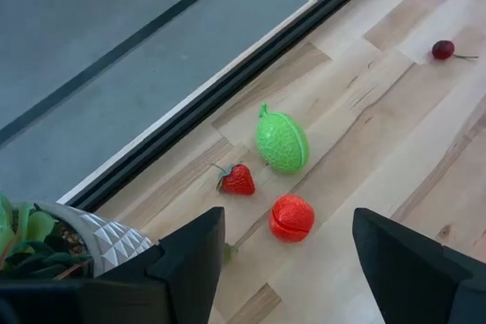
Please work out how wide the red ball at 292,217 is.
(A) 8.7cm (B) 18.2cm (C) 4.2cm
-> C
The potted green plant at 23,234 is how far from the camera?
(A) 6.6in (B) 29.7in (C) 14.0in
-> A
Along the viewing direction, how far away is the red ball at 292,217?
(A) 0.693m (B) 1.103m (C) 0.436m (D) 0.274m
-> D
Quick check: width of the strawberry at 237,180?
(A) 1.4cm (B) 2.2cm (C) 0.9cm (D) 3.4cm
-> D
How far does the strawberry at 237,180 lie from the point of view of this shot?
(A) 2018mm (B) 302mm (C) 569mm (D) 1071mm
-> B
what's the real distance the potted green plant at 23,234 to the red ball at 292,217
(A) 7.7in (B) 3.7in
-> A
